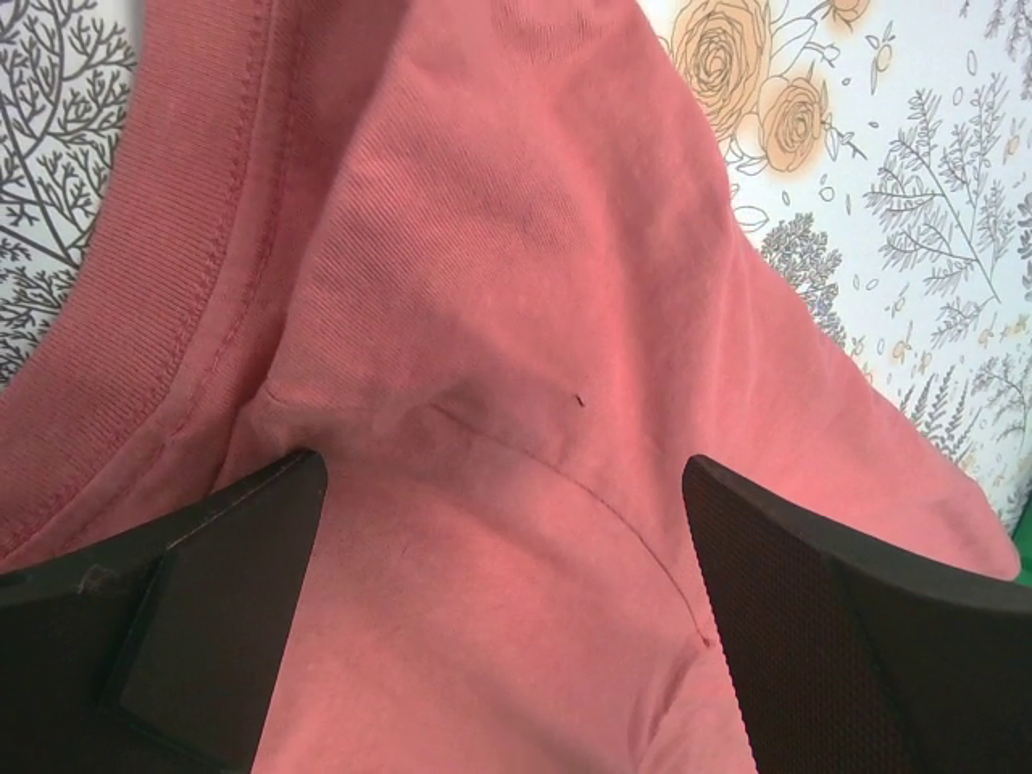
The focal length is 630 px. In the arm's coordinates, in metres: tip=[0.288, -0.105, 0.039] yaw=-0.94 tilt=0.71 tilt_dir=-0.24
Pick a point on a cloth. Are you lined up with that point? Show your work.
Cloth: pixel (424, 242)
Where the gripper would land if lowered straight down: (462, 439)
Offset right in the picture ~ -0.010 m
Offset up in the picture ~ 0.052 m
Picture right, in the arm's axes = (cos(yaw), sin(yaw)) = (cos(-0.94), sin(-0.94)) = (0.590, -0.808)
Picture up, in the arm's axes = (-sin(yaw), cos(yaw)) = (0.808, 0.590)
Move = offset right * picture right + offset up * picture up = -0.010 * (0.590, -0.808) + 0.052 * (0.808, 0.590) = (0.036, 0.039) m
Goal = tip + move = (0.288, -0.105) + (0.036, 0.039) = (0.324, -0.066) m
Length of the move = sqrt(0.036**2 + 0.039**2) = 0.053 m
Lined up (within 0.02 m)? 0.053 >= 0.02, so no
